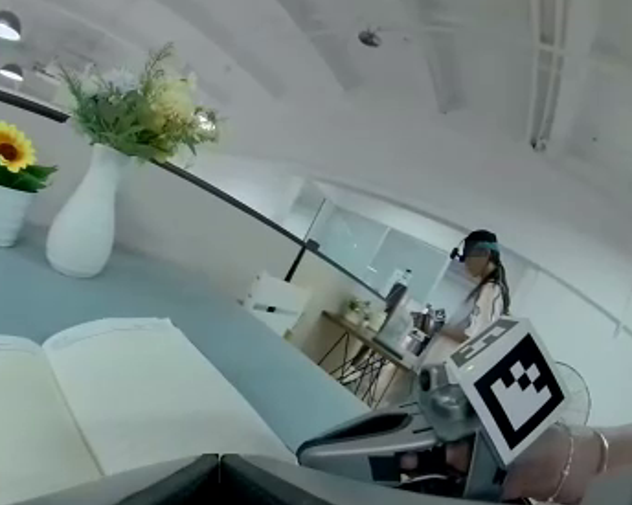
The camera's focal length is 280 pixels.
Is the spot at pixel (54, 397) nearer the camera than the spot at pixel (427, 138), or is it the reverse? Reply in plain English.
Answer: Comparing the spot at pixel (54, 397) with the spot at pixel (427, 138), the nearer to the camera is the spot at pixel (54, 397).
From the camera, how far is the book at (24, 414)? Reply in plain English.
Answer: The book at (24, 414) sits 83 mm from the camera.
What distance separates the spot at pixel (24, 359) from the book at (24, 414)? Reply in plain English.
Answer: As the crow flies, the spot at pixel (24, 359) to the book at (24, 414) is 58 mm.
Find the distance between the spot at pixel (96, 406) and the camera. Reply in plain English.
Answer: The spot at pixel (96, 406) has a depth from the camera of 133 mm.
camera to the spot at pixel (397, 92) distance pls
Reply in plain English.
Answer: From the lens, the spot at pixel (397, 92) is about 3963 mm away.
